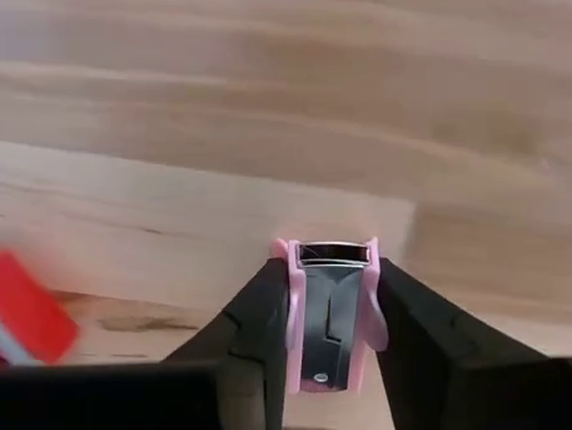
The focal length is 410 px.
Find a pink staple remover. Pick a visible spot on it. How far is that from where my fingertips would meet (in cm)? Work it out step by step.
Where the fingertips would meet: at (333, 274), depth: about 10.9 cm
Pink staple remover: at (334, 319), depth: about 9.9 cm
Forward = object depth - fingertip depth = 9.9 - 10.9 = -1.0 cm
Right of the fingertips: about -0.1 cm
Down from the fingertips: about 0.9 cm
Distance = sqrt(forward^2 + right^2 + down^2) = sqrt((-1.0)^2 + (-0.1)^2 + 0.9^2) = 1.3 cm
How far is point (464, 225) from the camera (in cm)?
11.0
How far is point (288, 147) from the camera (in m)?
0.103
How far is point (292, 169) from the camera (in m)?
0.105
